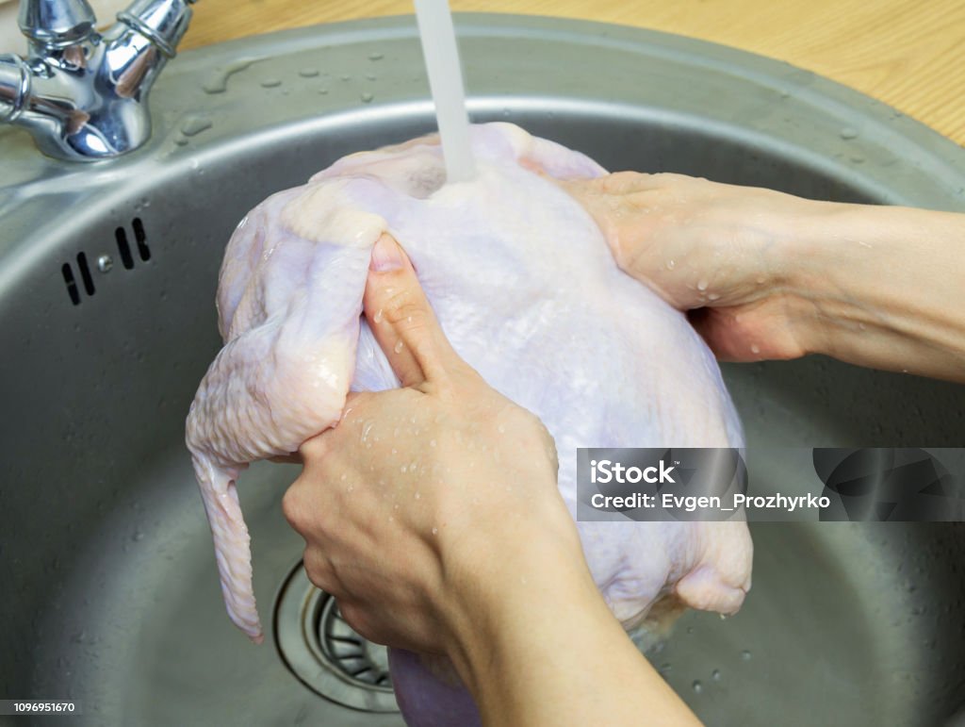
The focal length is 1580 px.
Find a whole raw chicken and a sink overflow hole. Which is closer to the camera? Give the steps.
Whole raw chicken: pixel (496, 322), depth ≈ 71.4 cm
Sink overflow hole: pixel (106, 266), depth ≈ 86.8 cm
Depths: 71.4 < 86.8
Closer to the camera: whole raw chicken
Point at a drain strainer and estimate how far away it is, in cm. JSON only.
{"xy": [330, 649], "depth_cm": 89.5}
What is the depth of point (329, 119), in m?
0.916
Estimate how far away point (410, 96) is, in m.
0.928
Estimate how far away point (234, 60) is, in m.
0.946
